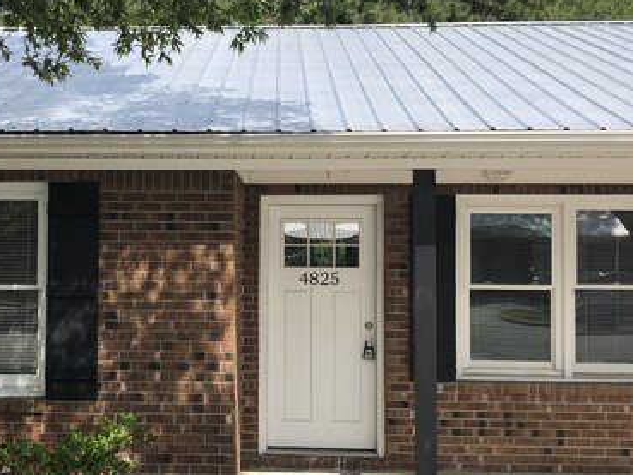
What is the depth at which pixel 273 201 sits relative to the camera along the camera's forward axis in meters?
8.23

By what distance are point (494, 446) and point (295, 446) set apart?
1679 millimetres

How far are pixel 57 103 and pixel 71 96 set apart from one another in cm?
25

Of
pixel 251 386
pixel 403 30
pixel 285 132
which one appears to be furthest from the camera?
pixel 403 30

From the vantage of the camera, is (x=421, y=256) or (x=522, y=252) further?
(x=522, y=252)

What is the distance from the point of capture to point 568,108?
6.99 m

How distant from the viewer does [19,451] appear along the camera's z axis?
6.15 m

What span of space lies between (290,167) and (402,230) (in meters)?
1.68

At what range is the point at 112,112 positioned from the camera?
22.1ft

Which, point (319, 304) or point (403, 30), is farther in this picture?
point (403, 30)

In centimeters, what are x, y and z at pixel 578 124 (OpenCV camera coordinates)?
(172, -75, 651)

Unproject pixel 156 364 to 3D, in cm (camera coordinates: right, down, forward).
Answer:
(-114, 91, 671)

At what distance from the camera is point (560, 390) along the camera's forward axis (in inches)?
326

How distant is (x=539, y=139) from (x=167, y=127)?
2421mm

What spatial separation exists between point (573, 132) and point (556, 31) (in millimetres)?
4980

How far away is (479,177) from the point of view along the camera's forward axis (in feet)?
25.6

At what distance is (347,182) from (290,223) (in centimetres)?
85

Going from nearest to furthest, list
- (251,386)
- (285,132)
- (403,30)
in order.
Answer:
(285,132) < (251,386) < (403,30)

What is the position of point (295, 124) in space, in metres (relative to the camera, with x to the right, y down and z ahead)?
(-0.15, -0.77, 6.49)

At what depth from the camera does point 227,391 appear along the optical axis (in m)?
6.71

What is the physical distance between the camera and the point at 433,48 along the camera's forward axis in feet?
32.0

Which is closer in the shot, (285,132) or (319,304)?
(285,132)

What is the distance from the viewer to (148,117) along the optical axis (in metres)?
6.58
